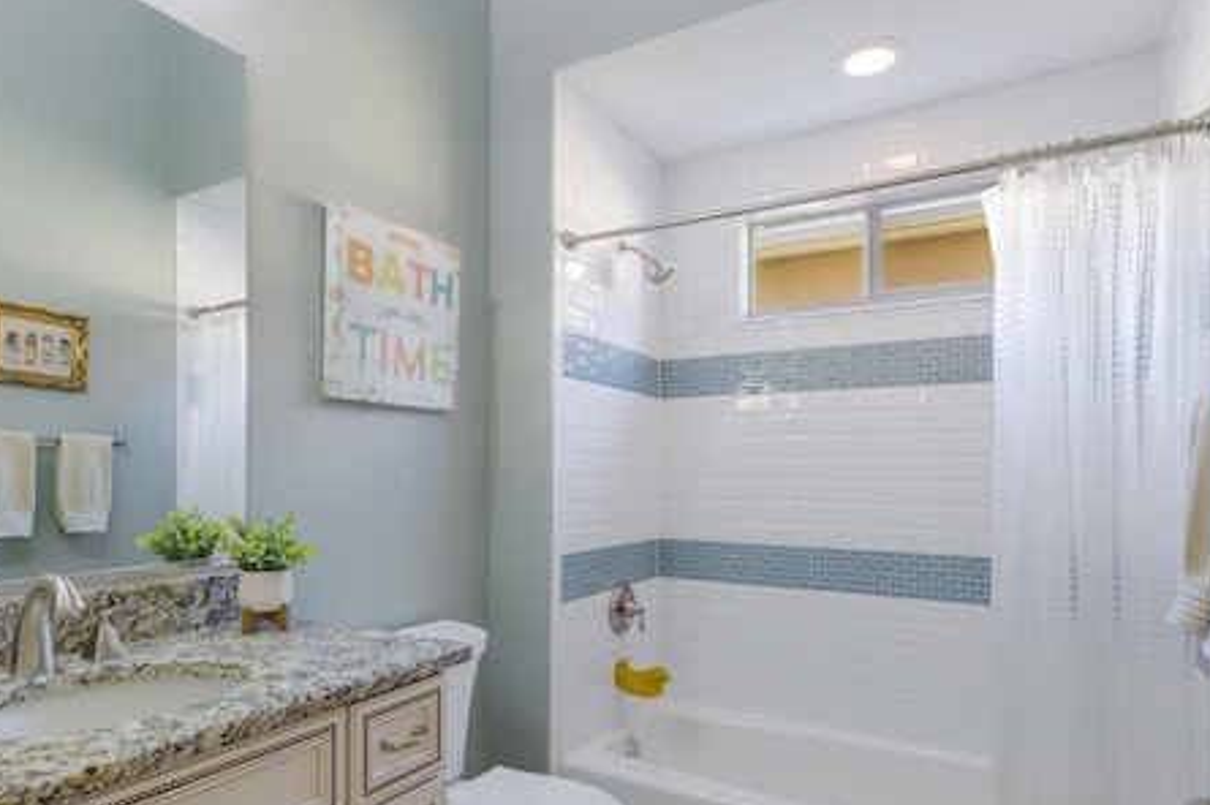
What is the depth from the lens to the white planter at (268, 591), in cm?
150.7
